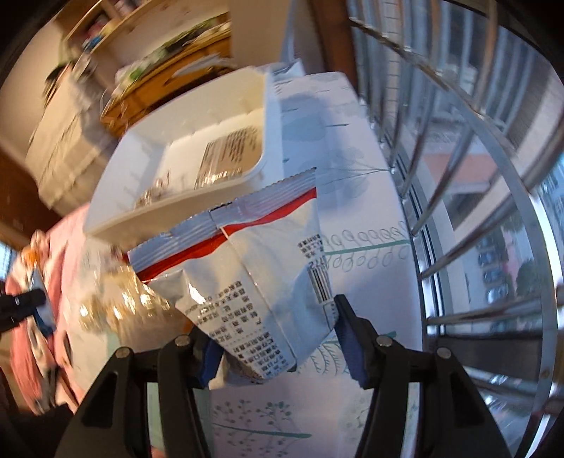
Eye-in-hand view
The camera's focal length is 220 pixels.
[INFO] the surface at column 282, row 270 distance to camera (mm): 84
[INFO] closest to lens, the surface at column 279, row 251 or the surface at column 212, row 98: surface at column 279, row 251
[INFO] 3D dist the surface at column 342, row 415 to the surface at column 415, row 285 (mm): 138
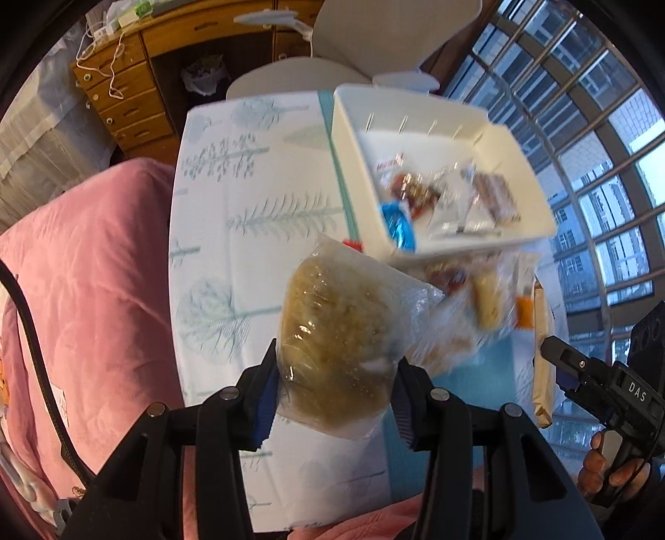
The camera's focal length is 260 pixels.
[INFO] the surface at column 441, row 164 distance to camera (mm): 365
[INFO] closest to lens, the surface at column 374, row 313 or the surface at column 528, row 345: surface at column 374, row 313
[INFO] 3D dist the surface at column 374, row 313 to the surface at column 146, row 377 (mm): 487
